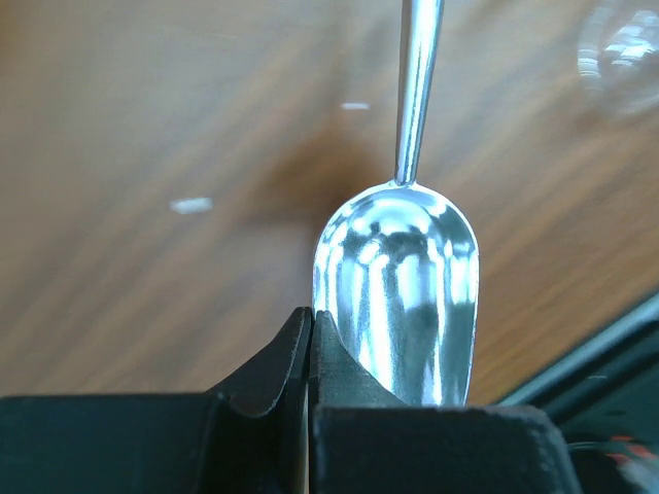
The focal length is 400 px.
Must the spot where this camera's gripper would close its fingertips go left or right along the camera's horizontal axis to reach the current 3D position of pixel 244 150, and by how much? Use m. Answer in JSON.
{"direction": "left", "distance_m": 0.034}

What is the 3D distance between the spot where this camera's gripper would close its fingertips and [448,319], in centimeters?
5.0

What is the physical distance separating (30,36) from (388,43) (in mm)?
146

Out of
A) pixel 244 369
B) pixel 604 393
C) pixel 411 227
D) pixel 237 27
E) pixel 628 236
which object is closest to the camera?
pixel 244 369

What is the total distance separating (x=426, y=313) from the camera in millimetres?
149

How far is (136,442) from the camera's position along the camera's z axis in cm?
3.0

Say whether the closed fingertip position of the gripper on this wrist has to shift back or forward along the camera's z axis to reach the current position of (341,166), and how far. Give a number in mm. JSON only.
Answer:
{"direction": "forward", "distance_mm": 42}

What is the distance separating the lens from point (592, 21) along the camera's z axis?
0.562ft

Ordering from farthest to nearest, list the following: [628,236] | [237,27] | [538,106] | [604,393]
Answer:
[604,393]
[628,236]
[538,106]
[237,27]

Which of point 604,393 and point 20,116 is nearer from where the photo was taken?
point 20,116

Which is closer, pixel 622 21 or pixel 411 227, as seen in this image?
pixel 411 227

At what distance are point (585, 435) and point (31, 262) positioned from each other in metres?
0.340

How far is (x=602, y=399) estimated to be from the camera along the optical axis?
25.8 centimetres

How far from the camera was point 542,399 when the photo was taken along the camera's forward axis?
0.264m

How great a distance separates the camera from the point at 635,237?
0.713ft

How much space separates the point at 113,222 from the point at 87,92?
0.060 m

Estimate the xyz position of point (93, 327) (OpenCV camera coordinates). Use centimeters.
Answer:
(-13.4, 4.3, 21.8)

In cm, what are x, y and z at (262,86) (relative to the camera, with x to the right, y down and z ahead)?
(-3.2, -7.1, 17.4)

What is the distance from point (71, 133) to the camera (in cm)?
17.6

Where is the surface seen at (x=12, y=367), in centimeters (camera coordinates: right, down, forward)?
(-18.4, 6.7, 22.6)

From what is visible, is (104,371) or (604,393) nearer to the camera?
(104,371)

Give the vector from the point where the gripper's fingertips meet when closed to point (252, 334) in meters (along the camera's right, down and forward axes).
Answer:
(-0.039, 0.024, 0.079)

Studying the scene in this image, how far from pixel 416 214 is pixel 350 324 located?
1.79 inches

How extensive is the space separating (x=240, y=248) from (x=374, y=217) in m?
0.089

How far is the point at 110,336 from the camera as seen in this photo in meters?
0.221

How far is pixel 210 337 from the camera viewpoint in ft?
0.741

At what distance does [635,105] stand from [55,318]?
12.33 inches
